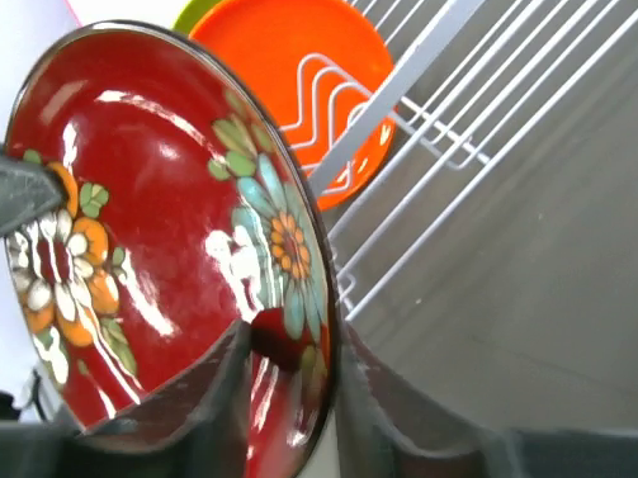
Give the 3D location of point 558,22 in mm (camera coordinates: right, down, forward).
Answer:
(139, -126, 296)

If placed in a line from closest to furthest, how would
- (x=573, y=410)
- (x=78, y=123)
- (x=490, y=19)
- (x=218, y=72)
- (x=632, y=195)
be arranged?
(x=218, y=72) → (x=78, y=123) → (x=573, y=410) → (x=632, y=195) → (x=490, y=19)

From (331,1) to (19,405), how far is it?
0.747 meters

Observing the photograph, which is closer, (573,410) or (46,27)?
(573,410)

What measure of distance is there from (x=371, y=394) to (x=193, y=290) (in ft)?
0.290

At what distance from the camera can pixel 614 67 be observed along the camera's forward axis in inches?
10.15

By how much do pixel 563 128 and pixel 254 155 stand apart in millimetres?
199

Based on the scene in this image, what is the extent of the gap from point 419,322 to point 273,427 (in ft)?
0.514

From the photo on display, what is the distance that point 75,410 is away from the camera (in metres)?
0.195

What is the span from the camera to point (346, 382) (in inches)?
3.84

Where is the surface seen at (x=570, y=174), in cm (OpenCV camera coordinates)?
(12.5, -3.2, 25.1)

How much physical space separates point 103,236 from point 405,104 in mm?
252

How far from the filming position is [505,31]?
1.064 ft

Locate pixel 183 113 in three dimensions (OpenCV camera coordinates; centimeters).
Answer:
(-4.0, -3.7, 14.6)

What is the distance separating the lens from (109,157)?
16.9 centimetres

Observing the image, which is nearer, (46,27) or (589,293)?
(589,293)

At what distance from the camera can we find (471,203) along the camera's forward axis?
28.7 cm

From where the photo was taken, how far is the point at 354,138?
0.203 m

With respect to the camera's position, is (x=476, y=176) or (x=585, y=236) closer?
(x=585, y=236)

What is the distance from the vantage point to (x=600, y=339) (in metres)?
0.208

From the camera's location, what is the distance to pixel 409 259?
11.94 inches

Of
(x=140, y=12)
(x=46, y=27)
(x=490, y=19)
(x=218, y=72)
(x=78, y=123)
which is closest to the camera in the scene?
(x=218, y=72)

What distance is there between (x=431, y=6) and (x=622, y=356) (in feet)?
0.980
